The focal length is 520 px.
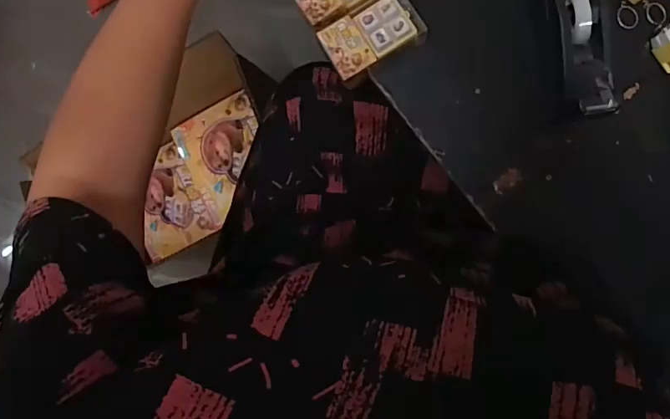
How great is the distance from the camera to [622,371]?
267 millimetres

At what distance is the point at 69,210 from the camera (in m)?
0.300

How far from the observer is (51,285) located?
259 mm

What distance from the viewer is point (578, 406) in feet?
0.817

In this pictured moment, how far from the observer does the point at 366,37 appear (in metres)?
0.427

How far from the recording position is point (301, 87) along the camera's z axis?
0.554 meters

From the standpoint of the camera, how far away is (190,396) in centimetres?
22.9

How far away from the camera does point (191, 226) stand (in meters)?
1.007

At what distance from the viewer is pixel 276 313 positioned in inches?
11.05
